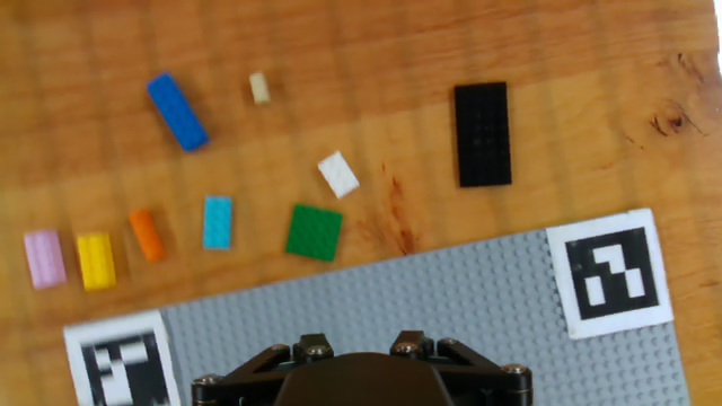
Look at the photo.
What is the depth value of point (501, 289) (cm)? Around 32.2 centimeters
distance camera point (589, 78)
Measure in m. Around 0.319 meters
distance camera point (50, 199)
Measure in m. Around 0.334 meters
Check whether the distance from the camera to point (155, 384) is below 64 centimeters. Yes
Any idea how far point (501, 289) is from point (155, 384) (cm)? Around 23.0 centimeters
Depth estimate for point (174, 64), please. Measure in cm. Around 32.9 centimeters
